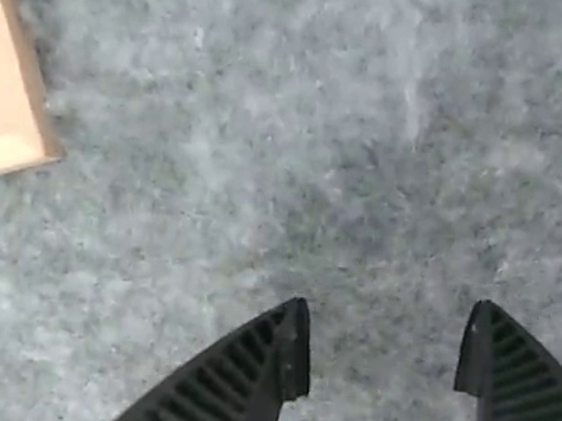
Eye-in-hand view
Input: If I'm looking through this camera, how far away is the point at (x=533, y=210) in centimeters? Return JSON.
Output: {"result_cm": 13.1}
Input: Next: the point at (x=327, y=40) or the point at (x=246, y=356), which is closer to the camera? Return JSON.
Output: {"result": "point at (x=246, y=356)"}
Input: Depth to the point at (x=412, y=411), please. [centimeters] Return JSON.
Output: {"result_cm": 13.5}
